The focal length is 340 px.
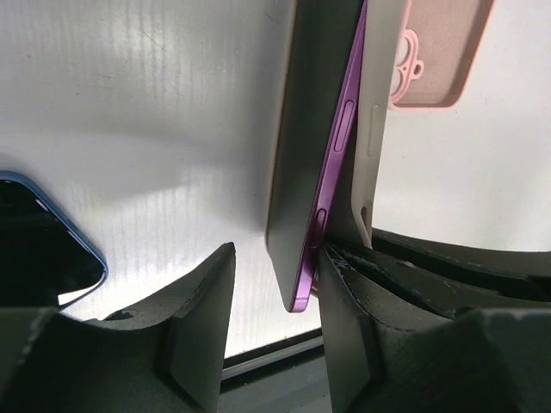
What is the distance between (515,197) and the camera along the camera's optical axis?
0.968 ft

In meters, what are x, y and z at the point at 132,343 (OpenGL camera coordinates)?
(-0.021, -0.019, -0.048)

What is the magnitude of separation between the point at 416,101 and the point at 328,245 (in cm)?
11.8

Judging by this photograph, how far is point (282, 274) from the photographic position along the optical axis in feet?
0.501

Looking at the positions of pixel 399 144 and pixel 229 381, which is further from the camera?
pixel 229 381

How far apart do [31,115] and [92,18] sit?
0.142 feet

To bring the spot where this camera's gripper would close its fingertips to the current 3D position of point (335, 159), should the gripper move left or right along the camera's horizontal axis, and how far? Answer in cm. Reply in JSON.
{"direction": "right", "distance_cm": 2.1}

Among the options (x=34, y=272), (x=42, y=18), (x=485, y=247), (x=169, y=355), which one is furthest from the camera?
(x=485, y=247)

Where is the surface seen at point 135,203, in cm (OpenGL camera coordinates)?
(-6.7, 0.4, -16.0)

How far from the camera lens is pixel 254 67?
0.497 ft

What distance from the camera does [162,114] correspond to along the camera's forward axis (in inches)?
5.73

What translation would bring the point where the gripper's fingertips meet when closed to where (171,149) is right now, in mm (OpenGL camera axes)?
(-47, 46, -5)

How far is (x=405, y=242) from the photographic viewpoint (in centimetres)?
12.8

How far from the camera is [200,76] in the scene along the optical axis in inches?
5.68

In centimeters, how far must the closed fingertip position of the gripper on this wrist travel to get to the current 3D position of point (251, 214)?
4.5

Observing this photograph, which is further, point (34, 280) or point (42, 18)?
point (34, 280)

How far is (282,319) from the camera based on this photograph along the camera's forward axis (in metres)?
0.247

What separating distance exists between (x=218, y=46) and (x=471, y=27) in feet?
0.473

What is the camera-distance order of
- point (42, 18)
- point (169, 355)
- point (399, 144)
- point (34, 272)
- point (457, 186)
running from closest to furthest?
point (169, 355) → point (42, 18) → point (34, 272) → point (399, 144) → point (457, 186)

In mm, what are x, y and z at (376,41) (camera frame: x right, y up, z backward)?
(28, 48, -95)

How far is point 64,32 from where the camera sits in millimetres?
119

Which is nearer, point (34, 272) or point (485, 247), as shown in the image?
point (34, 272)

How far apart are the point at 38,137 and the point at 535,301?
0.595 feet

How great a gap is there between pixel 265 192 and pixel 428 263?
0.095m

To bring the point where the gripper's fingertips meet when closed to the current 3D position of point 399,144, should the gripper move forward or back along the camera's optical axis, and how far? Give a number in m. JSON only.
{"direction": "forward", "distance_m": 0.060}

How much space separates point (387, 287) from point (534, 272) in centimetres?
4.5

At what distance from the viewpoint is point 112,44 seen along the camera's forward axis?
12.6cm
